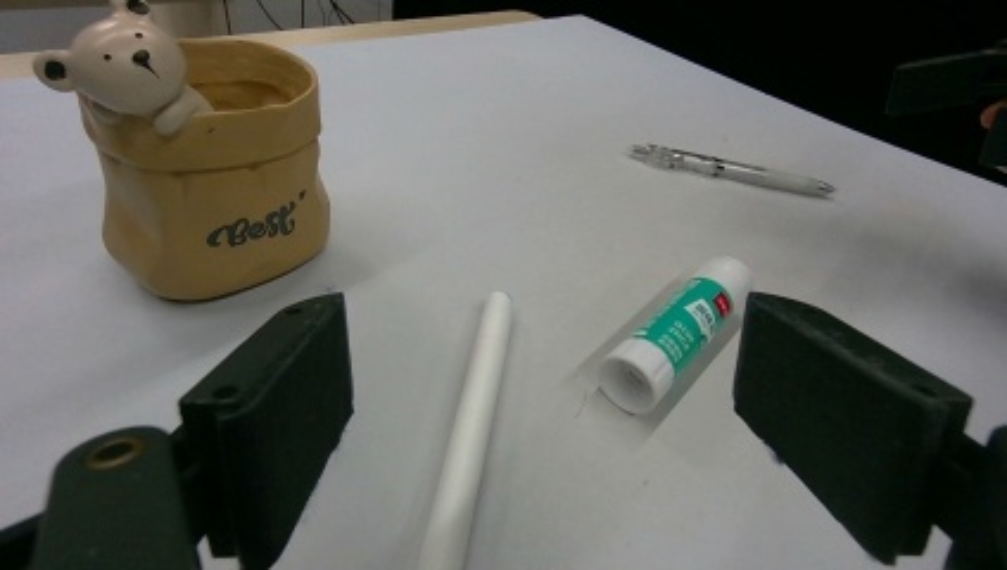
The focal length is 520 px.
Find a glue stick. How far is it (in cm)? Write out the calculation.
Pixel: (649, 362)
Edges: (658, 312), (698, 353)
Apparent size = sqrt((698 - 658)^2 + (353 - 312)^2) = 57 px
True size ≈ 2.2 cm
Distance from the camera = focal length * true size / apparent size = 520 * 2.2 / 57 = 20.1 cm
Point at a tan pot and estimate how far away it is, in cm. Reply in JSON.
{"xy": [214, 191], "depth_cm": 17.6}
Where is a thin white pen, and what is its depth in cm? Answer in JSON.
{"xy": [450, 528], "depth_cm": 14.9}
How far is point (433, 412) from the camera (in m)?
0.185
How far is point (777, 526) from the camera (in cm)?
17.3
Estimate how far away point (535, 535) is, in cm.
15.7
